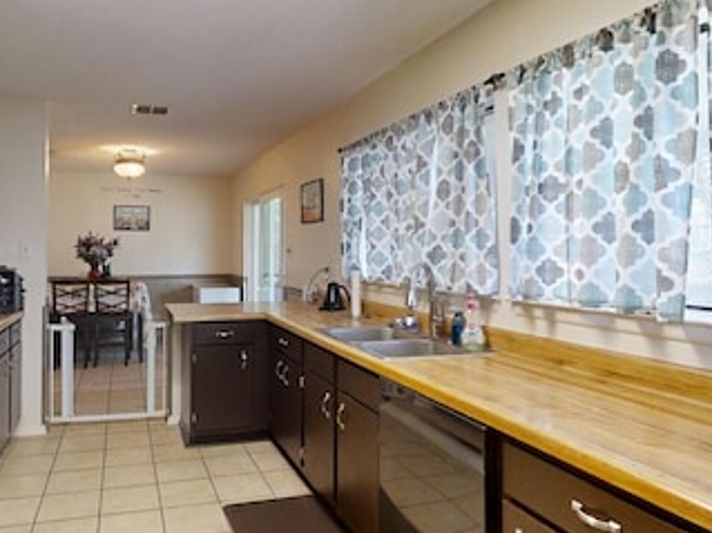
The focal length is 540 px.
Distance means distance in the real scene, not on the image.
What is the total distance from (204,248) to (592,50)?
616 cm

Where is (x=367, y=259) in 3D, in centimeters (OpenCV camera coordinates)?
(3, -5, 351)

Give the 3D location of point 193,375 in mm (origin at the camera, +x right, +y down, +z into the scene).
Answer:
(-1060, 694, 3374)

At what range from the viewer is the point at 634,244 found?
1.78 meters

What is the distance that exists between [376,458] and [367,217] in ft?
5.56

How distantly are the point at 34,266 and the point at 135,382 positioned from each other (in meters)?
1.76

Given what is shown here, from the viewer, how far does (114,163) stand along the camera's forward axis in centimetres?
580

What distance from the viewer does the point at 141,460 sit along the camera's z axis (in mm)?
3122

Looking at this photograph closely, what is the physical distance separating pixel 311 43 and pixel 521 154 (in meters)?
1.20

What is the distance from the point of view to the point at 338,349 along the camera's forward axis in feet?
7.88

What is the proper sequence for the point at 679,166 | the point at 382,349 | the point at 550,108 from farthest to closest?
the point at 382,349, the point at 550,108, the point at 679,166

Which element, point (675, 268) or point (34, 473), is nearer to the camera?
point (675, 268)

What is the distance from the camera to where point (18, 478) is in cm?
275

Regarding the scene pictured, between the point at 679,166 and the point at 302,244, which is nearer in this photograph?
the point at 679,166

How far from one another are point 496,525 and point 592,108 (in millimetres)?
1294

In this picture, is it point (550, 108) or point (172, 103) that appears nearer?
point (550, 108)

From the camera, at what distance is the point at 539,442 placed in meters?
1.33

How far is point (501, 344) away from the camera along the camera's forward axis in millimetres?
2351

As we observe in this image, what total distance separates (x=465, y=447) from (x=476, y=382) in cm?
24

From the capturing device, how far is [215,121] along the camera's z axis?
4267 mm

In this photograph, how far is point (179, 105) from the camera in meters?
3.77

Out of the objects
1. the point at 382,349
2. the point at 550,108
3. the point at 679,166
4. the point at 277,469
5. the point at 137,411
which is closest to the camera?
the point at 679,166

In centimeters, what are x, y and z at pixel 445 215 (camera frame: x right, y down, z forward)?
(39, -25, 269)
